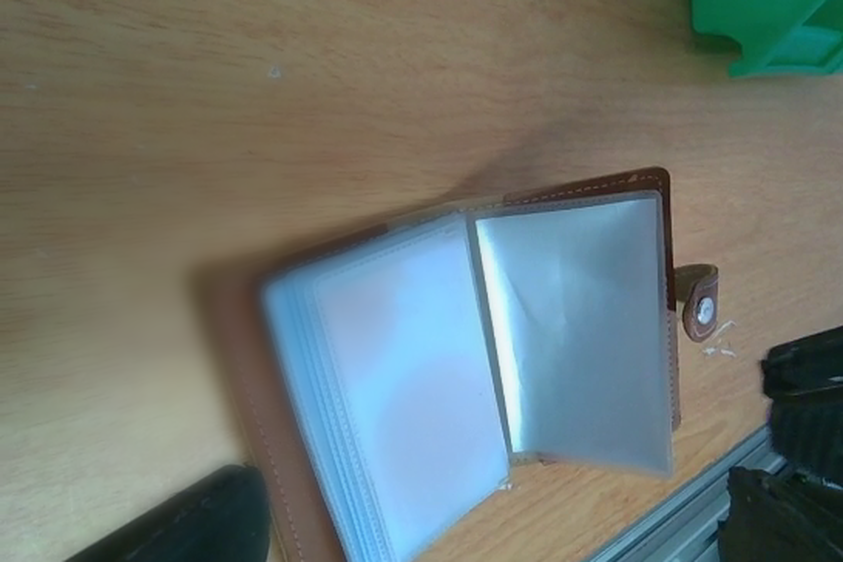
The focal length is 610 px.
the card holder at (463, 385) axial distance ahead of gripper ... 0.089 m
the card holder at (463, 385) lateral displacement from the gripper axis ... Left: 0.010 m
